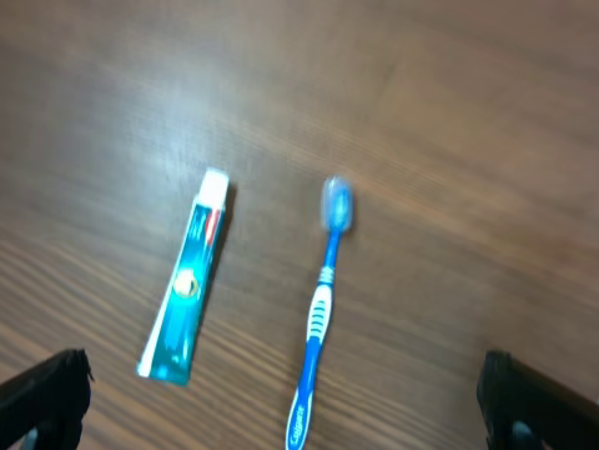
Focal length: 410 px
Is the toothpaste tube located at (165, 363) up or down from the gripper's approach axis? down
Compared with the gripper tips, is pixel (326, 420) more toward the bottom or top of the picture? bottom
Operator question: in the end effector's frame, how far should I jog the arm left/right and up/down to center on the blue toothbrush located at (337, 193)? right: 34 mm / down: 26 mm
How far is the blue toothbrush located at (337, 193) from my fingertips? approximately 184 mm
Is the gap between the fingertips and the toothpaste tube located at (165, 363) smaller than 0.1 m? no
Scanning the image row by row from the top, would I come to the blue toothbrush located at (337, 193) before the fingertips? yes
